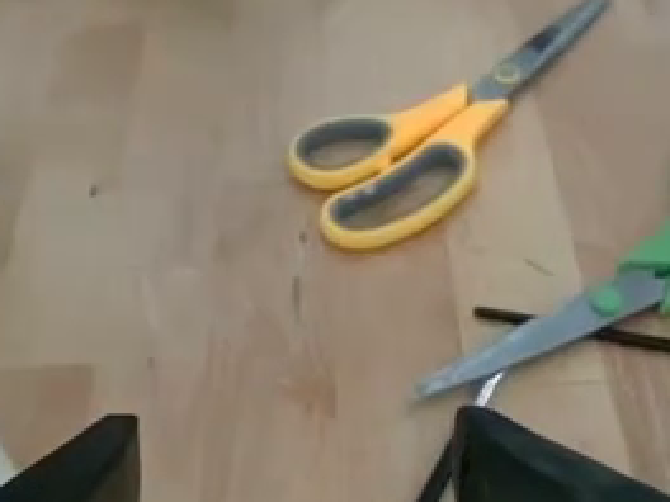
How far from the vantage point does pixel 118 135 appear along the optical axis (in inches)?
15.37

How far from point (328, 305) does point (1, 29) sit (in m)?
0.271

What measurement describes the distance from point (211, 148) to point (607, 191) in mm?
170

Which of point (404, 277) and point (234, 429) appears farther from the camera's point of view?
point (404, 277)

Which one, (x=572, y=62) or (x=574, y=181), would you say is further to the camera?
(x=572, y=62)

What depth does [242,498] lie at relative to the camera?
275mm

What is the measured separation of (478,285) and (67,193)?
0.187 meters

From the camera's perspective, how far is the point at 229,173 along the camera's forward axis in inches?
14.56

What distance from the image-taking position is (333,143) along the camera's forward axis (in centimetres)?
37.5

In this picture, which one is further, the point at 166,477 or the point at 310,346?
the point at 310,346

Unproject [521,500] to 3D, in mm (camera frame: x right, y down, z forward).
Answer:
(19, 26, 88)

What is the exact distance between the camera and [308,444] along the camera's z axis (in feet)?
0.939

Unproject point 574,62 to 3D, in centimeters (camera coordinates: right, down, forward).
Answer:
(10.7, -8.6, 39.9)

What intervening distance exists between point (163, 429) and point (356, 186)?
12.9cm

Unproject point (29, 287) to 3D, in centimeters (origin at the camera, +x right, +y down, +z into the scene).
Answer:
(-13.0, 1.5, 33.6)

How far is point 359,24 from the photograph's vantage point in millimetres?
429

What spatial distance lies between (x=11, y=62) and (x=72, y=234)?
0.138 m

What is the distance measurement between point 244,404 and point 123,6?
26.4 cm

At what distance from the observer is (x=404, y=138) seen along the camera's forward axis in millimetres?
363

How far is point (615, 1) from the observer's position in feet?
1.390

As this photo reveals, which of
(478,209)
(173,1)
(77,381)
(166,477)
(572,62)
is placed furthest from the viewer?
(173,1)

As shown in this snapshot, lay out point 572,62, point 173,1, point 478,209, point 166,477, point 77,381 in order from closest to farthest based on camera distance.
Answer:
1. point 166,477
2. point 77,381
3. point 478,209
4. point 572,62
5. point 173,1

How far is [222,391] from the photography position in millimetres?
301
